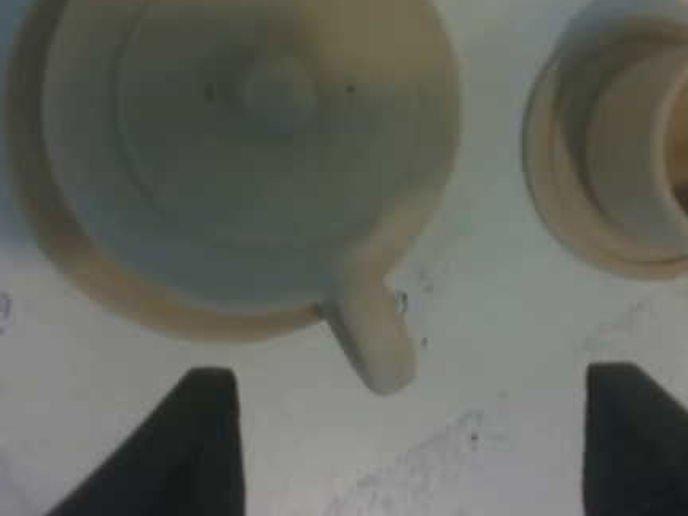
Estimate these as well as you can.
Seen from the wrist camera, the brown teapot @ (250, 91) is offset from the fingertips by 2.6 cm to the left.
